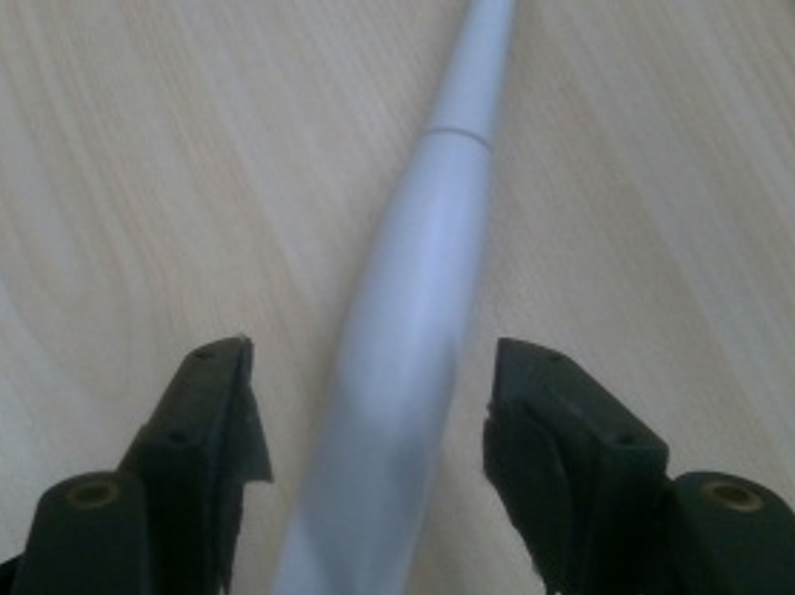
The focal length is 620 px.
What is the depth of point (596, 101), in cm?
14.8
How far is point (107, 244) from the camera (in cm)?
14.5
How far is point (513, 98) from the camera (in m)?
0.148
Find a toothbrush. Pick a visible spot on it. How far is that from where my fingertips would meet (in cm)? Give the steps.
Where the fingertips would meet: pixel (362, 379), depth: about 11.2 cm
Toothbrush: pixel (358, 510), depth: about 11.7 cm
Forward = object depth - fingertip depth = 11.7 - 11.2 = 0.5 cm
Right of the fingertips: about 0.0 cm
Down from the fingertips: about 2.5 cm
Straight-line distance = sqrt(forward^2 + right^2 + down^2) = sqrt(0.5^2 + 0.0^2 + 2.5^2) = 2.5 cm
